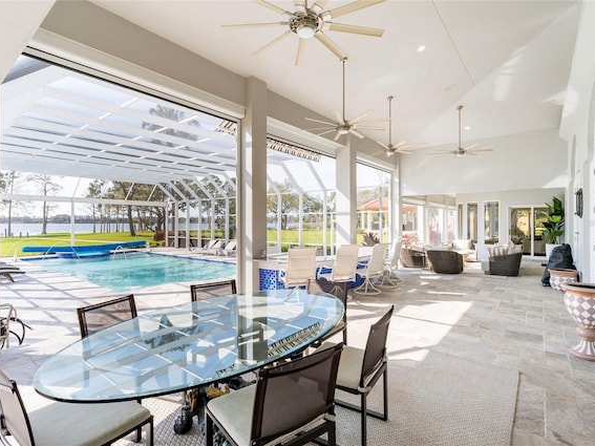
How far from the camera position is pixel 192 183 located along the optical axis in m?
14.4

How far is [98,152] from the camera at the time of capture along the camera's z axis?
919 centimetres

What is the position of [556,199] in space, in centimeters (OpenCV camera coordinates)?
(816, -73, 1038)

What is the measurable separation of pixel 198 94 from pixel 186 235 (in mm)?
11871

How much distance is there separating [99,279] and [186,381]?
8.27 m

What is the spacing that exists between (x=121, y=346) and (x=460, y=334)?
3837 mm

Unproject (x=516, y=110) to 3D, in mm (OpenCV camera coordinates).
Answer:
(5467, -2805, 8202)

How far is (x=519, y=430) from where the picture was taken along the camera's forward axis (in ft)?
7.20

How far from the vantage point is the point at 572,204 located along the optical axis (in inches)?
313

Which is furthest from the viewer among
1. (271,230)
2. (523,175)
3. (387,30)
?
(271,230)

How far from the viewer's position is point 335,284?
3.09 m

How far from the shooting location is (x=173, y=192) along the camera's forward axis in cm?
1543

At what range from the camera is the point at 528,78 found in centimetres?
688

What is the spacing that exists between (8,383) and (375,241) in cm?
1059

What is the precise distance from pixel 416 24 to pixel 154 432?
18.5 feet

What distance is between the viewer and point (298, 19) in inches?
104

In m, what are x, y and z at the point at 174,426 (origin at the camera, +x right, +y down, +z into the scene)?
(-0.82, 1.35, 2.13)

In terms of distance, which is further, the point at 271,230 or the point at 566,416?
the point at 271,230

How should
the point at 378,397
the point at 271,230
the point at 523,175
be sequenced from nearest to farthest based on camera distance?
the point at 378,397, the point at 523,175, the point at 271,230

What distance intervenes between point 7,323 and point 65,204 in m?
10.4

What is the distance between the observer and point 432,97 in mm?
7283

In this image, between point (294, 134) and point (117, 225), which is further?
point (117, 225)

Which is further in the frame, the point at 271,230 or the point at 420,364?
the point at 271,230
